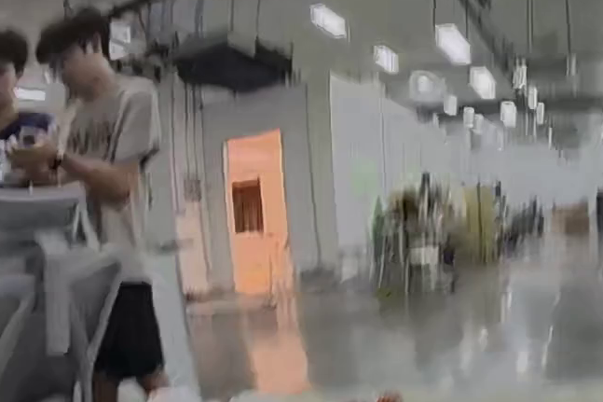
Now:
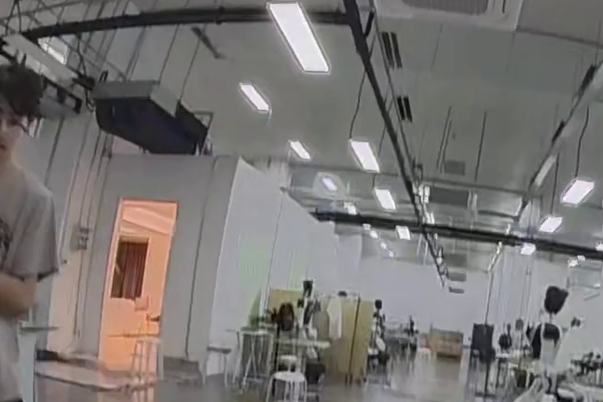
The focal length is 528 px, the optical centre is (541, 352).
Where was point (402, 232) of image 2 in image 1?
[507, 112]
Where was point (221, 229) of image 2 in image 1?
[329, 145]
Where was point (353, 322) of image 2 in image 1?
[476, 206]
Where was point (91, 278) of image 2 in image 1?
[213, 220]
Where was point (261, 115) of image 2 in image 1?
[338, 39]
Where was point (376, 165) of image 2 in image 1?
[467, 54]
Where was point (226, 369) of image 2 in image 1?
[361, 270]
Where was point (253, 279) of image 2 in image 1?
[370, 187]
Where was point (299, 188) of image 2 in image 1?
[395, 94]
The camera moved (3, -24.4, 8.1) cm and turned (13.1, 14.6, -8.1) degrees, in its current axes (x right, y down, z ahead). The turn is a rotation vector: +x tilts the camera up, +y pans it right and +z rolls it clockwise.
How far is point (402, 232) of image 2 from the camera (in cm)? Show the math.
In image 1: (507, 112)
Lens distortion: too large to triangulate
Estimated depth ≈ 734.7 cm
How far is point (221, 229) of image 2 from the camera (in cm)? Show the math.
In image 1: (329, 145)
Lens distortion: too large to triangulate
Estimated depth ≈ 591.0 cm
